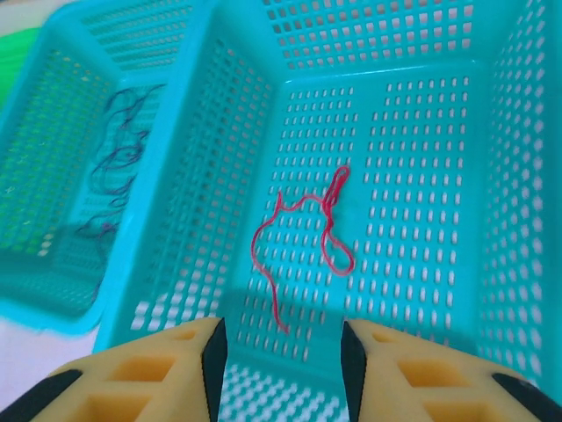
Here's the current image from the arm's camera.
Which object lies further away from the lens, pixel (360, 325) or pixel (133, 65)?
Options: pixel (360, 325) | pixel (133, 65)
pixel (133, 65)
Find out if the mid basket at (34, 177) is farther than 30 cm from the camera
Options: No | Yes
Yes
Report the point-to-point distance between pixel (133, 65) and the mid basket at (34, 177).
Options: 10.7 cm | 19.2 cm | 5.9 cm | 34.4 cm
19.2 cm
